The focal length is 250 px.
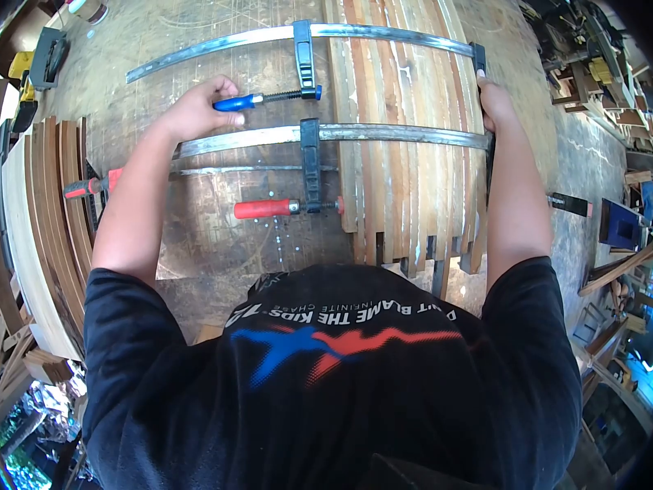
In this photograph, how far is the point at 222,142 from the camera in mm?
341

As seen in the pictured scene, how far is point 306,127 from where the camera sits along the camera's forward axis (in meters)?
0.34

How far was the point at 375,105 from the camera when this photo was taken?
13.76 inches

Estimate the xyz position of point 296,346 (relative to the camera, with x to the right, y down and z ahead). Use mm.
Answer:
(-27, 94, 221)

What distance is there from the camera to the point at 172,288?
136.4 centimetres

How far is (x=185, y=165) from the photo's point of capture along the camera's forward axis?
427 mm

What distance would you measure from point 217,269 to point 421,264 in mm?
402

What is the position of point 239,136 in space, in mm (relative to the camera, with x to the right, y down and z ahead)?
(-130, -167, 342)

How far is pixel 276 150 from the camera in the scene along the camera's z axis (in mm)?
444

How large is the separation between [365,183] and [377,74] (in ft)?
0.63

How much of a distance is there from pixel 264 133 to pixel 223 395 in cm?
33.9

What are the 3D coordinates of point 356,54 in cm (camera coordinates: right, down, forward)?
(5.5, -31.4, 32.4)

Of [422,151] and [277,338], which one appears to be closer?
[277,338]

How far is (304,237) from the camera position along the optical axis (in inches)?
19.17

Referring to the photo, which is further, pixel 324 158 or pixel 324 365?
pixel 324 158

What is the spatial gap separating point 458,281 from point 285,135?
161.3cm

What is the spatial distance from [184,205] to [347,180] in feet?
1.07

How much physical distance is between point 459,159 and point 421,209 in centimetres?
11.7

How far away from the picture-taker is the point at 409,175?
0.38 meters

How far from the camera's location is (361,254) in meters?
0.41

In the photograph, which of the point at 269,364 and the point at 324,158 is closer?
the point at 269,364

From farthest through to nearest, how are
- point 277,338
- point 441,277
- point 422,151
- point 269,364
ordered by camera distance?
point 441,277
point 422,151
point 277,338
point 269,364

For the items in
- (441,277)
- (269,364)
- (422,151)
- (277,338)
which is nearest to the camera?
(269,364)
